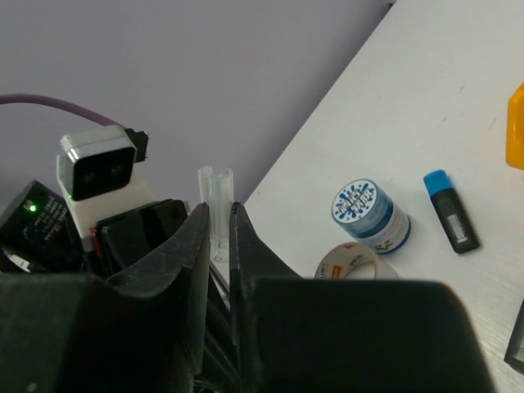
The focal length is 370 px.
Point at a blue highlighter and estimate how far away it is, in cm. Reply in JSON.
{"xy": [450, 210], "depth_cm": 38.6}
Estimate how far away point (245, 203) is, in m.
0.74
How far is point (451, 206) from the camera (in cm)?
38.8
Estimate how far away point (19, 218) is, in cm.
26.4
